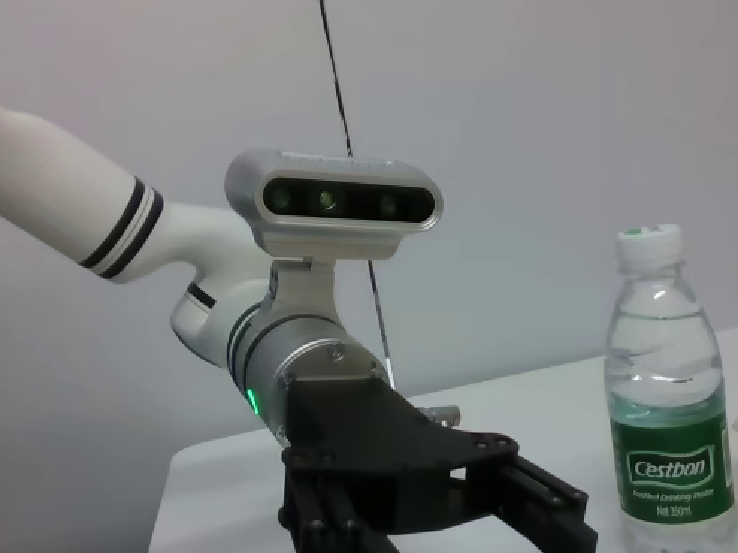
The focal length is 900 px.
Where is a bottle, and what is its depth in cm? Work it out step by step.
Pixel: (661, 366)
Edge pixels: (609, 405), (723, 391)
Size in the image = sqrt((723 - 609)**2 + (405 - 391)**2) = 115 px
Actual size ~ 5.7 cm
Depth = focal length * actual size / size in the image = 900 * 5.7 / 115 = 44.6 cm
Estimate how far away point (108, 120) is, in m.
0.785
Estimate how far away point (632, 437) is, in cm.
46.9
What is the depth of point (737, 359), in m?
0.821
